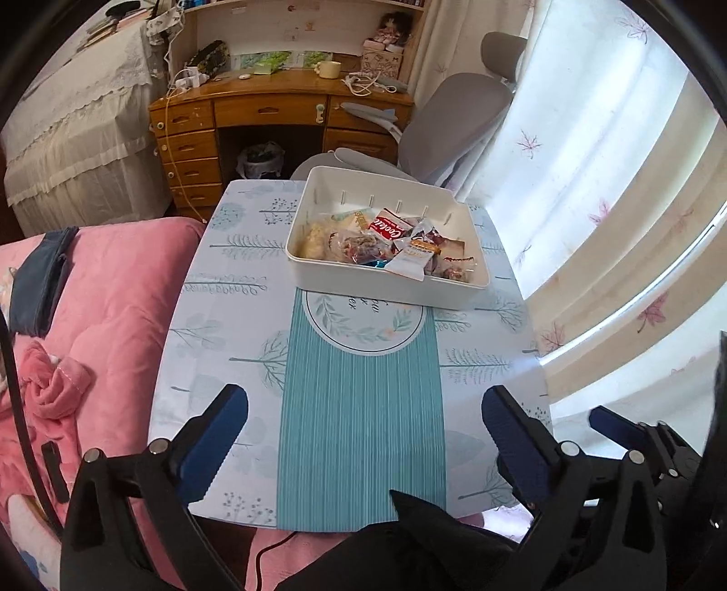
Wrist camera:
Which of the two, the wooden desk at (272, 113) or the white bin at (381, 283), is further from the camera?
the wooden desk
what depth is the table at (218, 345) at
around 14.6 in
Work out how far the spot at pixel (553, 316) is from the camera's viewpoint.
around 16.7 in
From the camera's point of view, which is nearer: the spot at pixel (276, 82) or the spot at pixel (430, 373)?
the spot at pixel (430, 373)
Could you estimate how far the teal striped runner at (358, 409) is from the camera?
around 14.3 in
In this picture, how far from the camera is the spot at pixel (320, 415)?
around 13.8 in
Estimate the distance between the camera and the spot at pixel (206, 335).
around 14.8 in
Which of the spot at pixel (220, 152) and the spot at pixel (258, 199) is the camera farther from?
the spot at pixel (220, 152)
